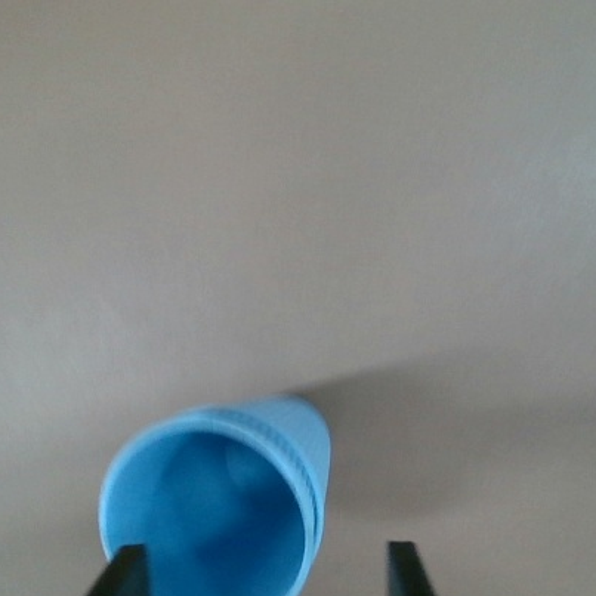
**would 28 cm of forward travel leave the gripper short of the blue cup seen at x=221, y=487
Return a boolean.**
false

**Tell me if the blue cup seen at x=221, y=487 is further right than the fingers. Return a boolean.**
false

